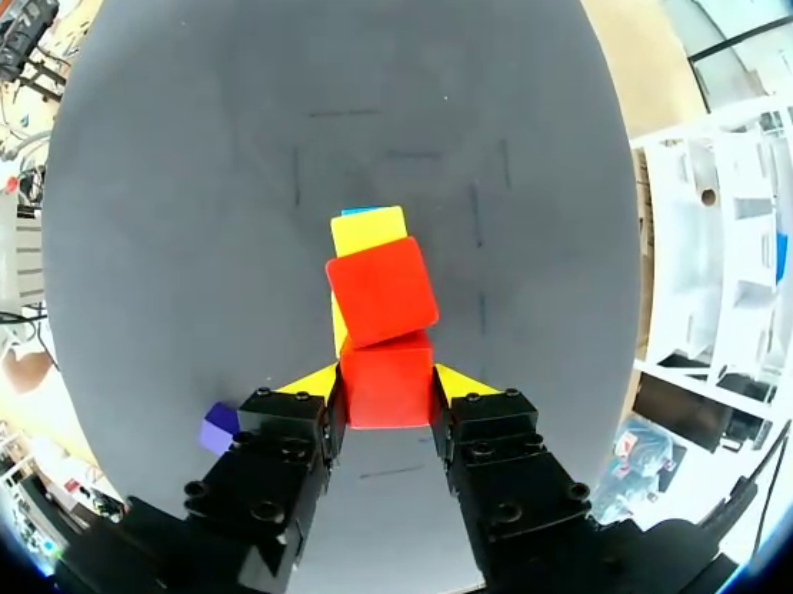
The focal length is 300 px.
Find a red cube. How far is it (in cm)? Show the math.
Pixel: (382, 286)
Opposite edges: (338, 306), (427, 278)
Apparent size = √((427 - 338)² + (306 - 278)²) = 93 px
Actual size ≈ 3.0 cm
Distance = focal length · actual size / apparent size = 300 · 3.0 / 93 = 9.7 cm
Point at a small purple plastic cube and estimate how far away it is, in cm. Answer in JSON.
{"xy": [220, 426], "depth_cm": 16.7}
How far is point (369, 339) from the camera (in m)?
0.09
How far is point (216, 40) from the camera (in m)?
0.18
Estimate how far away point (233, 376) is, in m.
0.19
